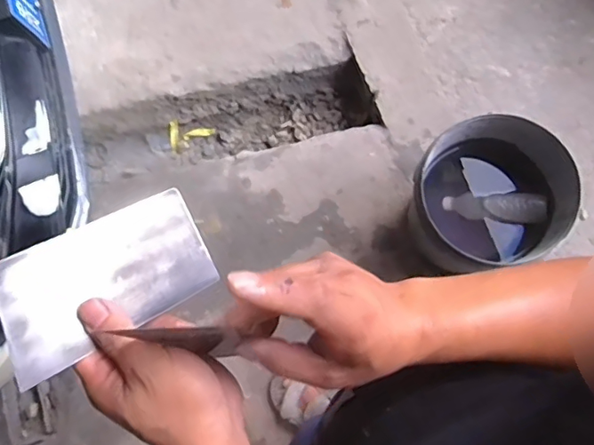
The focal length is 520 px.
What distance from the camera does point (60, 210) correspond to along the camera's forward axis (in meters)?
1.01

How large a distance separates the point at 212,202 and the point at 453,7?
2.932ft

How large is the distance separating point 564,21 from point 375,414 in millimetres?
1607

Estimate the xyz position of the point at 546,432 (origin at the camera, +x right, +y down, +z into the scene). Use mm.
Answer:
(130, 109, 280)

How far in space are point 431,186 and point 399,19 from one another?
581 millimetres

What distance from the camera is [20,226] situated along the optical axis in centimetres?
95.3

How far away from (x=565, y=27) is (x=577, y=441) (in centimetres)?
163.3

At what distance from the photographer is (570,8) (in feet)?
5.21

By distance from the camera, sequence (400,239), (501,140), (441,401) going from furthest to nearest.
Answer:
(400,239) > (501,140) > (441,401)

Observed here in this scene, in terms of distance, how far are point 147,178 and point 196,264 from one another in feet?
3.84

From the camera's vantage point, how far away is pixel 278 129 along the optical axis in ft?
5.51

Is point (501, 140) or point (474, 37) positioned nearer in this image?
point (501, 140)

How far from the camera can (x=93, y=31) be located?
157.2 cm

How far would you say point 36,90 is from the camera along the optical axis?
40.35 inches

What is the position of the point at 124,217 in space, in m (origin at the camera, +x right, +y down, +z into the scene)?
(-0.114, -0.004, 0.345)

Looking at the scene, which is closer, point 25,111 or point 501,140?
point 25,111

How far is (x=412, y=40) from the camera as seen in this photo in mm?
1497

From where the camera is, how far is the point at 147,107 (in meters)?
1.57

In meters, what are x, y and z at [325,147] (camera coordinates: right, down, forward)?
(0.078, -0.206, 1.433)

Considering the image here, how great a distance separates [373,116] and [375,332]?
1.33 meters

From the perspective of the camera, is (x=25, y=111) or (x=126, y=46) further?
(x=126, y=46)

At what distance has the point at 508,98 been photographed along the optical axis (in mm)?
1414

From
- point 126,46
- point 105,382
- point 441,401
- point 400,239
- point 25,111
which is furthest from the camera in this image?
point 126,46
